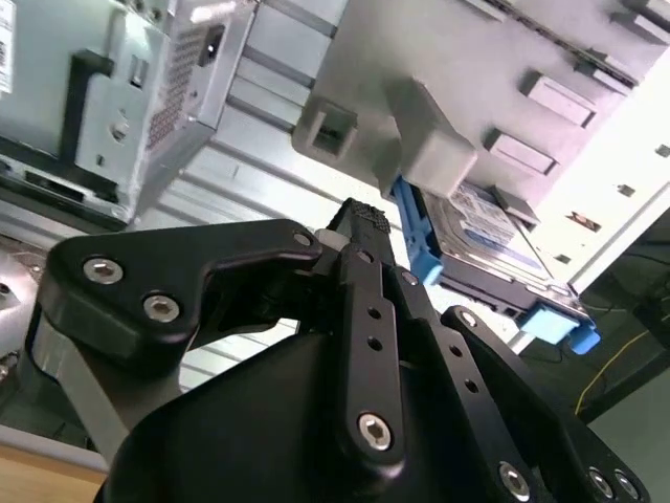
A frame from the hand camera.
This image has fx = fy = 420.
* **range offset pixel 645,269 behind the disk at 476,236 (mm):** 1037
* **pixel 381,208 depth (from camera) (mm):** 375
* **estimated depth of pixel 565,133 (mm):** 324
* **measured distance the disk at 476,236 to pixel 565,133 (mm):** 146
* **pixel 374,450 depth estimate (mm):** 60
